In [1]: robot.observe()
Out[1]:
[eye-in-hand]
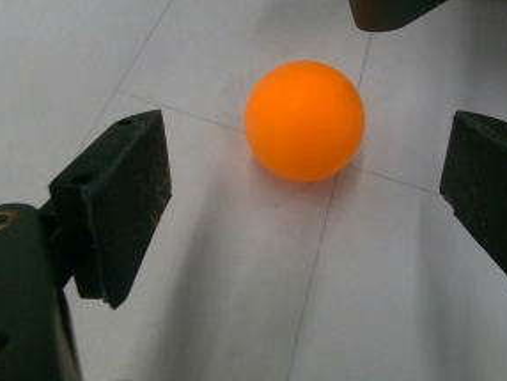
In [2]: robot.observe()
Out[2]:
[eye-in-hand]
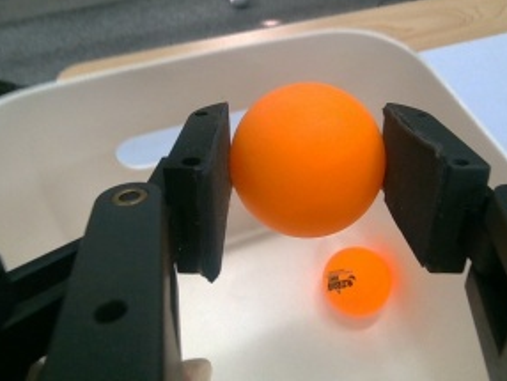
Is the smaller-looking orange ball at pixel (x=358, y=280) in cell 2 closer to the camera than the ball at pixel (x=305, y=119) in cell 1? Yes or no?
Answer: No.
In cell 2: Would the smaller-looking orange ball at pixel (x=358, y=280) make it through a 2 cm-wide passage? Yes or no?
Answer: No.
